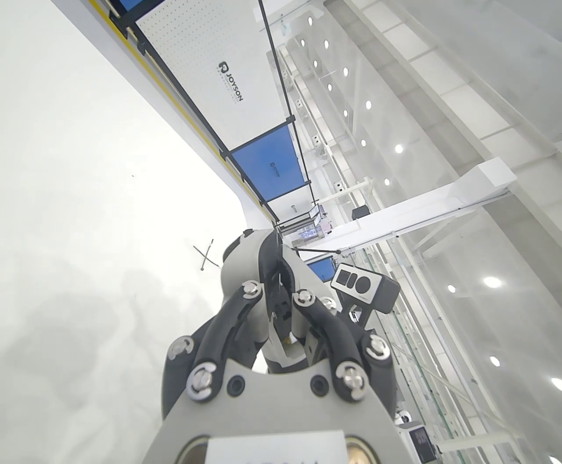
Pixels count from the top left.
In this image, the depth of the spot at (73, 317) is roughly 0.17 m.
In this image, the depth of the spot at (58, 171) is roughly 0.19 m.
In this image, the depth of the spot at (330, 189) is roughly 4.26 m.
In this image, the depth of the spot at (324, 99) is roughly 4.45 m.
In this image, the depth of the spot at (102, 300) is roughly 0.20 m.
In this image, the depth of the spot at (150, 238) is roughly 0.28 m.
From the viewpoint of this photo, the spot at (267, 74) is 1.52 m away.
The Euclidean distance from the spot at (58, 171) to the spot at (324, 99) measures 5.38 m.
